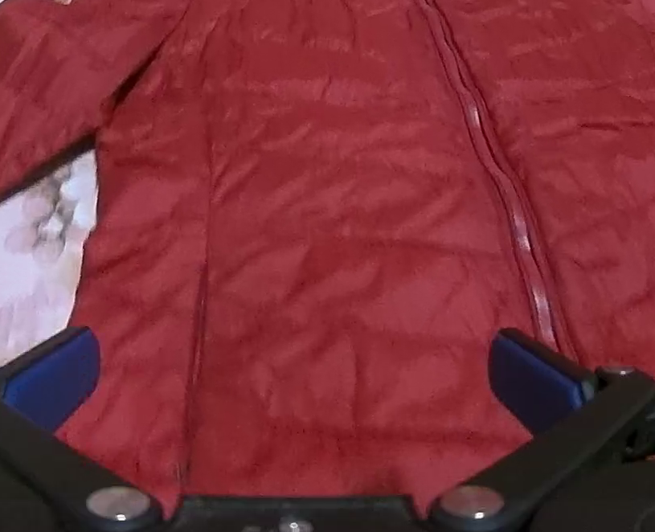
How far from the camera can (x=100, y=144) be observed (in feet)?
1.196

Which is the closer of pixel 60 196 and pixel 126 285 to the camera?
pixel 126 285

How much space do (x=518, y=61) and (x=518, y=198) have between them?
0.432ft

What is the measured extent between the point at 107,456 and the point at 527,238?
0.804ft

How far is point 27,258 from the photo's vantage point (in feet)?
1.104

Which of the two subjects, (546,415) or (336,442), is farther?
(336,442)

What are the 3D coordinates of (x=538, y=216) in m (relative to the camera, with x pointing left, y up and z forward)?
(-0.123, 0.027, 0.335)

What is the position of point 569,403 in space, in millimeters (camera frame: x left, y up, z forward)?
(-44, -26, 102)

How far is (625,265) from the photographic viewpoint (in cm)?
30.9

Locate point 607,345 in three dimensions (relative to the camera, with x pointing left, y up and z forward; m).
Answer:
(-0.143, -0.043, 0.283)

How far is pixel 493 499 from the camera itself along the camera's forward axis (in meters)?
0.066

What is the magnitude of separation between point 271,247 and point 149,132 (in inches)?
4.77

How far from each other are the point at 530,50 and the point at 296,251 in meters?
0.249

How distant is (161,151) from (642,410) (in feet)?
1.079

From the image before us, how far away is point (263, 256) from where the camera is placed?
0.323 metres

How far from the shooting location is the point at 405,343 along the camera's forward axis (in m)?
0.286

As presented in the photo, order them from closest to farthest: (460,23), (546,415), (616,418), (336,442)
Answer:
(616,418) < (546,415) < (336,442) < (460,23)

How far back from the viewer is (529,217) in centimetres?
33.5

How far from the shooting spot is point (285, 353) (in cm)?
28.9

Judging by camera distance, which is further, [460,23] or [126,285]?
[460,23]

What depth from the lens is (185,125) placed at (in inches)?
14.73

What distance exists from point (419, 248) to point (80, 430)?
19.7 centimetres

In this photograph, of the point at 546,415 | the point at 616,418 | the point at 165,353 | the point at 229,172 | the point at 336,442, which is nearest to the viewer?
the point at 616,418
